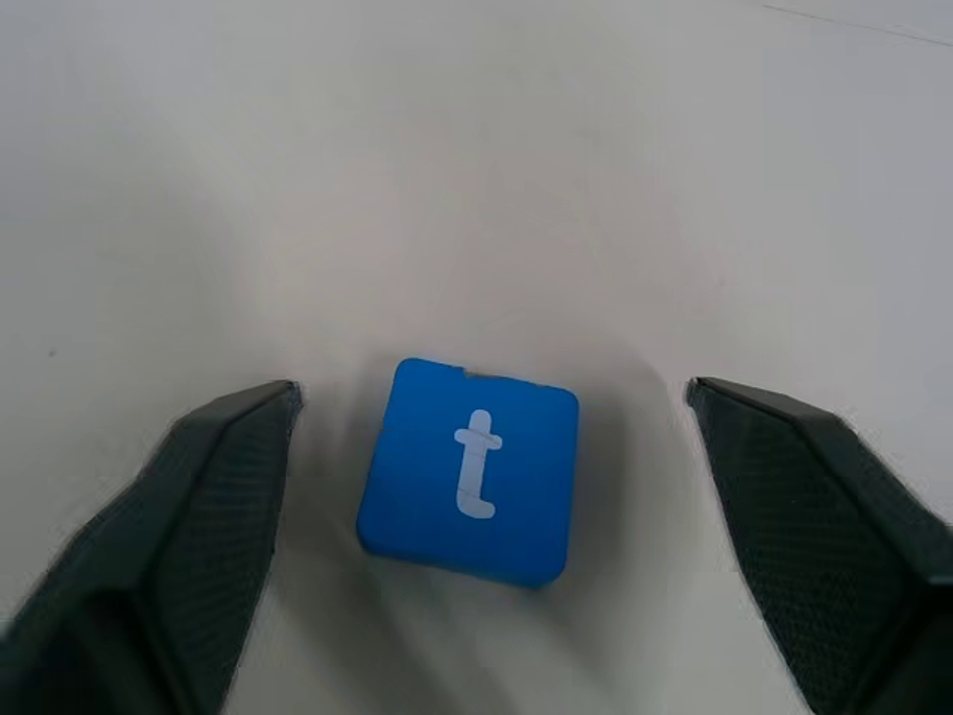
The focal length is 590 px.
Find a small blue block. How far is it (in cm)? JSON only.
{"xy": [468, 492], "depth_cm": 8.9}
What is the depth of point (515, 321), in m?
0.12
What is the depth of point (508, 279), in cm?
12.4
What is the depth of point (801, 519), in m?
0.07
